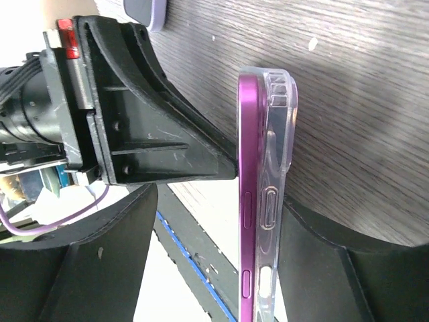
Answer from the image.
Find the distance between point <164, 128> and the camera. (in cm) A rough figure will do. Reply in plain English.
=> It's about 16 cm away.
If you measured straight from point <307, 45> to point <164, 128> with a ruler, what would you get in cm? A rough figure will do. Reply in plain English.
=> Just about 9 cm.
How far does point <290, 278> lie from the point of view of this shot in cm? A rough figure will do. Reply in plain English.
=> Estimated at 10 cm.
